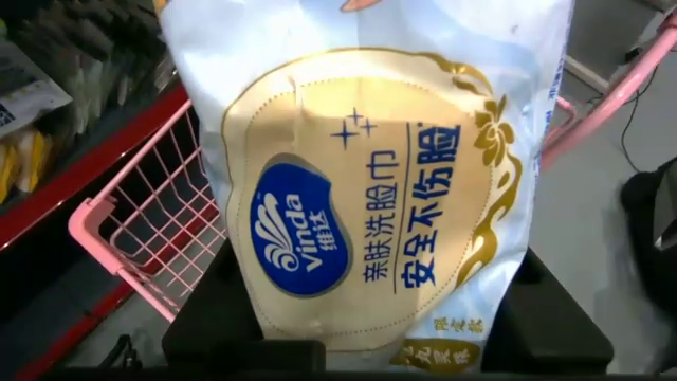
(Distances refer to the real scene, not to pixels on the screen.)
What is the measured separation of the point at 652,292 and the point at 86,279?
1732 mm

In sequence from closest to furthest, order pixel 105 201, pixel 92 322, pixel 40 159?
pixel 105 201
pixel 40 159
pixel 92 322

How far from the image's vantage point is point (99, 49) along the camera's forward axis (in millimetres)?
614

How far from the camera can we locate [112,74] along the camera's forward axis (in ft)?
2.000

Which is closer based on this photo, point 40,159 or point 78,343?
point 40,159

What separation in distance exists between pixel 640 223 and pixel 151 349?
162.0 centimetres

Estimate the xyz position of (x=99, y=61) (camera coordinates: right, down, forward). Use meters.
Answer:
(-0.405, -0.225, 0.604)

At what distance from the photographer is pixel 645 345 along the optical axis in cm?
111.0

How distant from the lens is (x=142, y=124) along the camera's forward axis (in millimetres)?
640

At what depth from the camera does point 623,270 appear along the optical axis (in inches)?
46.43

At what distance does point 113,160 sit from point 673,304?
1637 mm

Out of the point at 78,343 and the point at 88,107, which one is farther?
the point at 78,343

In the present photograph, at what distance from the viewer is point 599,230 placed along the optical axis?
3.977 ft

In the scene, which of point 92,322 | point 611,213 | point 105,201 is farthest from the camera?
point 611,213

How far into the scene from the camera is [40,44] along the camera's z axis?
23.55 inches

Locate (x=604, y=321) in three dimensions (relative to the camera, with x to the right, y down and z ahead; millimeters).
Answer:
(873, 417, 1111)

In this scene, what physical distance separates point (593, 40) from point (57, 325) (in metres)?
2.141

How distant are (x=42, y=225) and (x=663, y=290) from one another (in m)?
1.699

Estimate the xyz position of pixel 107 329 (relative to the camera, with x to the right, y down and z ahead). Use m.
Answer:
(-0.613, 0.375, 0.945)

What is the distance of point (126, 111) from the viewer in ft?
2.052

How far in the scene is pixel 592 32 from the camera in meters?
1.497

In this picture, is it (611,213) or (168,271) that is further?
(611,213)

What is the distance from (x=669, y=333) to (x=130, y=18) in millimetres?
1751
